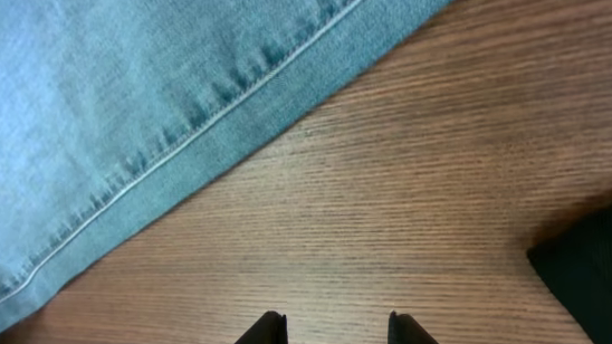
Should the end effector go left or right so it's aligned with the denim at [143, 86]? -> From the hand's current position, the denim at [143, 86] is to the left.
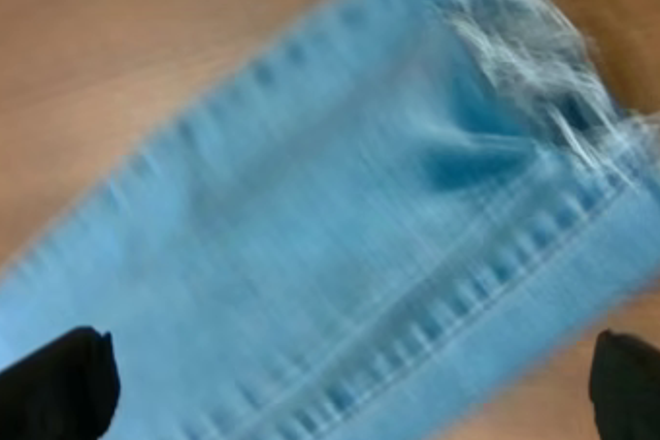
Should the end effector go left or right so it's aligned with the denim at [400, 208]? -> From the hand's current position, the denim at [400, 208] is to the right.
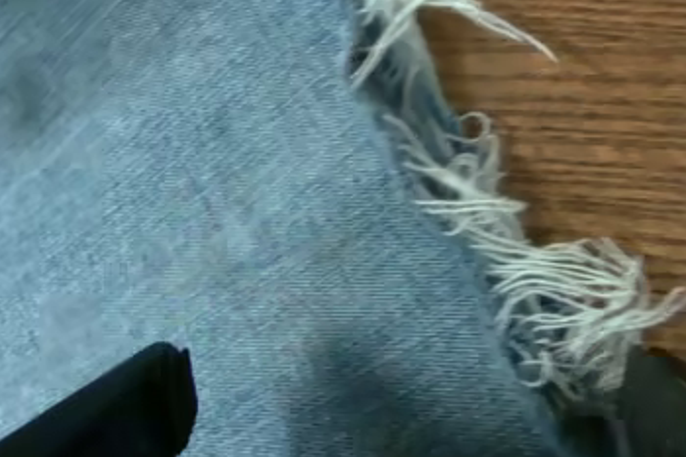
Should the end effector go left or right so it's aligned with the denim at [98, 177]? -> From the hand's current position, the denim at [98, 177] is to the left.
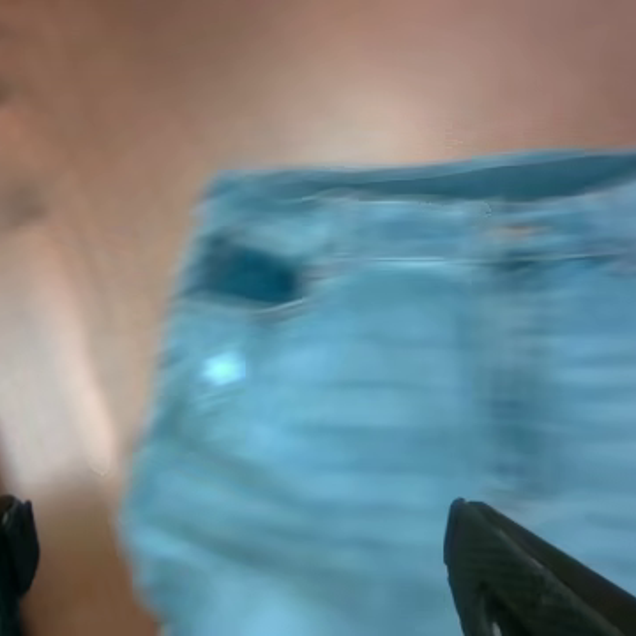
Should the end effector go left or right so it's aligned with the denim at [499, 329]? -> From the hand's current position, the denim at [499, 329] is to the right.
